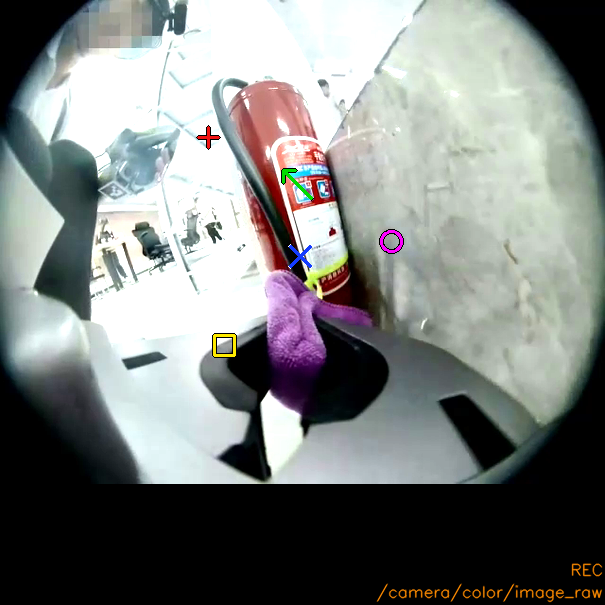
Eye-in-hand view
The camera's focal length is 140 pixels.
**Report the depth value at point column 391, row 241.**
About 107 mm

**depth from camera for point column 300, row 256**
About 149 mm

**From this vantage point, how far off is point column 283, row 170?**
About 139 mm

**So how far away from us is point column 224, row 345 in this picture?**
About 46 mm

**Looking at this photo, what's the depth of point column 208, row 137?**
About 846 mm

